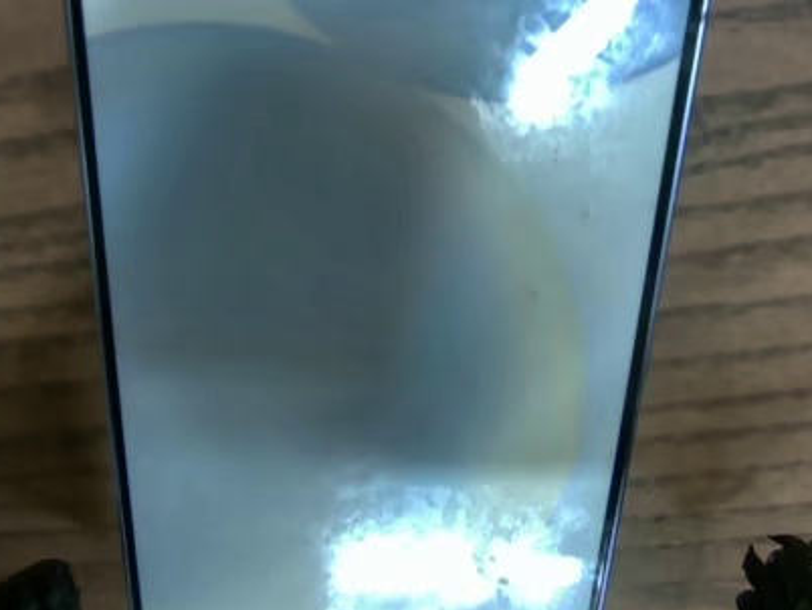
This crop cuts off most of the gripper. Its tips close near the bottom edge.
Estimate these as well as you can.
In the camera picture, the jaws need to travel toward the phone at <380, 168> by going up.
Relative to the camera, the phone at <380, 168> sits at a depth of 8.2 cm.
